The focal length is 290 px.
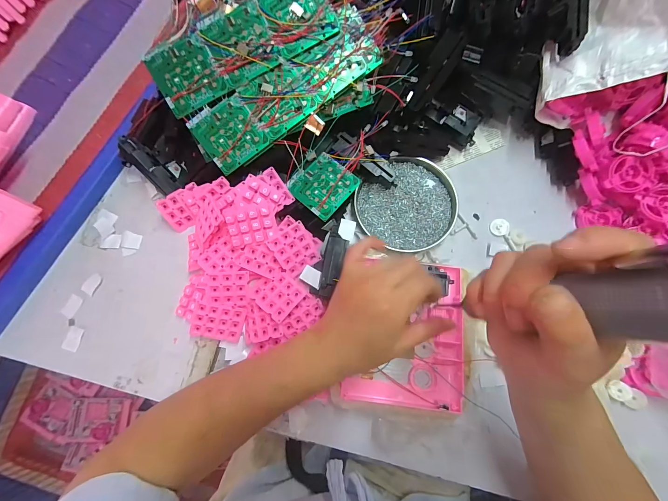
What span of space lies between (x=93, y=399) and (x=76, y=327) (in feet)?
2.601

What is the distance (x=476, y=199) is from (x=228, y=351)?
40.1 centimetres

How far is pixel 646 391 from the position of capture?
0.346 meters

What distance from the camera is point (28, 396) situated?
0.936 meters

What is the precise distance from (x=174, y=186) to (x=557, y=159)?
532 mm

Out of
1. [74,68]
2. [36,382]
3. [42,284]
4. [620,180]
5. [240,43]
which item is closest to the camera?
[240,43]

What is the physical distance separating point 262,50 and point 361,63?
117mm

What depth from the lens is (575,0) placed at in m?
0.350

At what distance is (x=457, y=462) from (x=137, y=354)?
1.378 feet

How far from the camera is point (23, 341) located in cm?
38.7

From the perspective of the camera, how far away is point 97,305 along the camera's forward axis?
1.291 feet

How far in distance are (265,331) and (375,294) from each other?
0.591ft

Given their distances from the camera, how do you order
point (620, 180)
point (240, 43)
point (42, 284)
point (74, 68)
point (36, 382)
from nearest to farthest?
point (240, 43) → point (620, 180) → point (42, 284) → point (74, 68) → point (36, 382)

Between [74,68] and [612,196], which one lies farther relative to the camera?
[74,68]

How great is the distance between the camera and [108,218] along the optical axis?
418mm

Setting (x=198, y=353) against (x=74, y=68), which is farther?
(x=74, y=68)

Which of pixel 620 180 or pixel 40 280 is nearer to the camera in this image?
pixel 620 180

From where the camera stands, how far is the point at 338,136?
387mm

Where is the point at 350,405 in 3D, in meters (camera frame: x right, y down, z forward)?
(0.019, 0.174, 0.325)

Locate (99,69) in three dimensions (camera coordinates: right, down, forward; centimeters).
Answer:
(-35.8, -27.7, 44.2)

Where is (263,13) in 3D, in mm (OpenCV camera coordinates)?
(-79, -264, 322)

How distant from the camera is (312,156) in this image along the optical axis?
38.5cm

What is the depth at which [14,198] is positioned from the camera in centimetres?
36.1
